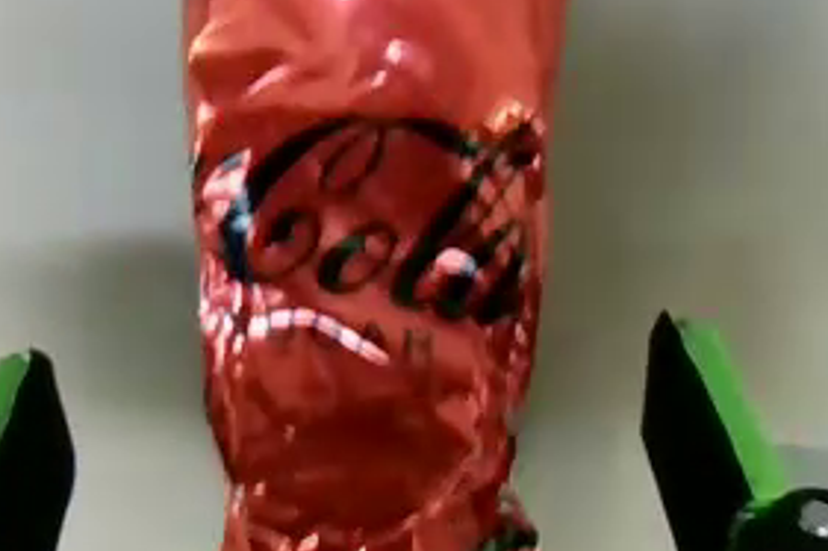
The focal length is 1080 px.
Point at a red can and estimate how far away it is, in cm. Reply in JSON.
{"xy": [372, 33], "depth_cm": 11.8}
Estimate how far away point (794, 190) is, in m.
0.160
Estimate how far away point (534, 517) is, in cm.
17.8
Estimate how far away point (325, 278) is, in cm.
12.6
